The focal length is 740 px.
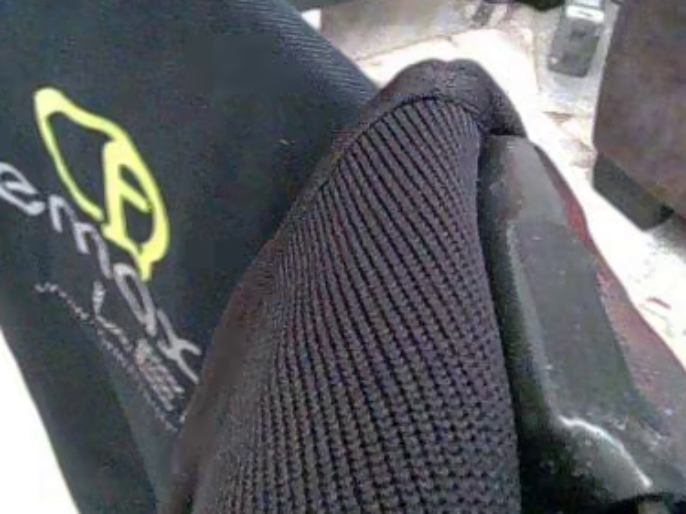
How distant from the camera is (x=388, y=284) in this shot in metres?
0.065

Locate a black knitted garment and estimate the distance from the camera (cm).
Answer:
(350, 439), 5.8 cm

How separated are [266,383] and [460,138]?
0.107 feet

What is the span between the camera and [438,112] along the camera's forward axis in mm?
80

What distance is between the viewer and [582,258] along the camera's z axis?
0.072 meters

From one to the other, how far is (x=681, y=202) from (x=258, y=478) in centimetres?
112.5

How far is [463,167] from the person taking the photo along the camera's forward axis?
0.246 ft

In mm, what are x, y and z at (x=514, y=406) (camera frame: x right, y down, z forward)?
(14, 12, 60)

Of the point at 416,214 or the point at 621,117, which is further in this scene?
the point at 621,117

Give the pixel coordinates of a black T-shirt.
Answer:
(57, 77)

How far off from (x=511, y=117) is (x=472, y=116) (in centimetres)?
1.7

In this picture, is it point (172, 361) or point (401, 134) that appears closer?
point (401, 134)

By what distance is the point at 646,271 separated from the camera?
111.4cm

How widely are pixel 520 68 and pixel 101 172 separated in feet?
4.449

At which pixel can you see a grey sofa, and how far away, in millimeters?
(659, 77), 1015 millimeters

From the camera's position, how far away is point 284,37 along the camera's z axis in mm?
126

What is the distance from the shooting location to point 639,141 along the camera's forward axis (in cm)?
108.9

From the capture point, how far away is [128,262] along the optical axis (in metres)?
0.253

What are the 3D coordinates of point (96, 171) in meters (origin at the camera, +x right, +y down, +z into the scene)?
(-0.076, -0.027, 0.227)
